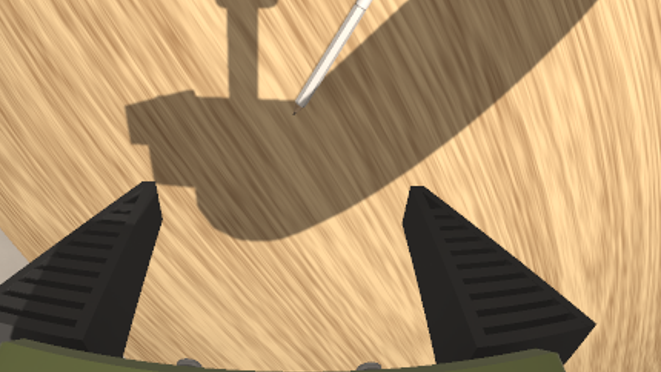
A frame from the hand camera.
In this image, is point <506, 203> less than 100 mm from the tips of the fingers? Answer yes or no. No.
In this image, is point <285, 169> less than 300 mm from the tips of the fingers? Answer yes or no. Yes.
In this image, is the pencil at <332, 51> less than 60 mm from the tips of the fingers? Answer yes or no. No.
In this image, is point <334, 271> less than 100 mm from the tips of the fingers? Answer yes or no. No.
